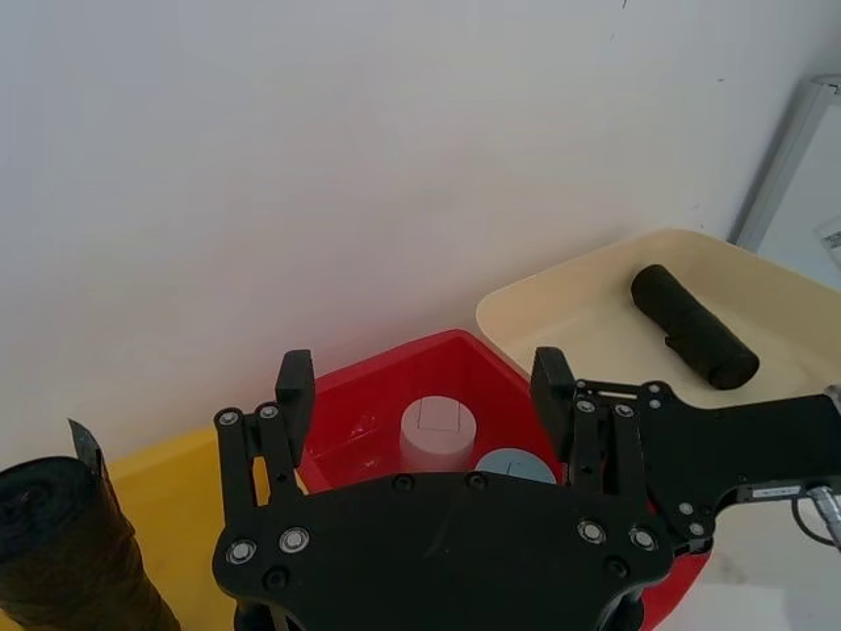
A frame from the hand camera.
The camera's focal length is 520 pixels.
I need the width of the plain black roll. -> 2.2 inches
